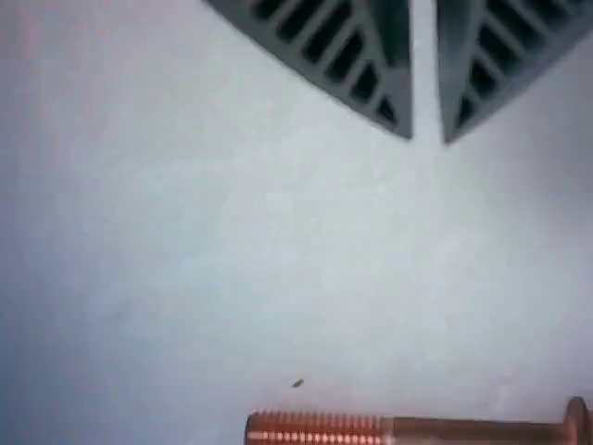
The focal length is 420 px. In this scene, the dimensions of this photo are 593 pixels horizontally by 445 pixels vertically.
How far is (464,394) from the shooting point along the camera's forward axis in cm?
19.2

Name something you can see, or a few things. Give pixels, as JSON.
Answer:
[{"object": "bolt", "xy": [407, 427]}]

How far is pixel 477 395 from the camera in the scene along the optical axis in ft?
0.630

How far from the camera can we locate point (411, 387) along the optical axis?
0.635ft

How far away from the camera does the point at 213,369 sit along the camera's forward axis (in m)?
0.199

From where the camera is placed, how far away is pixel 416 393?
193 millimetres

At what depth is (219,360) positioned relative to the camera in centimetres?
20.0
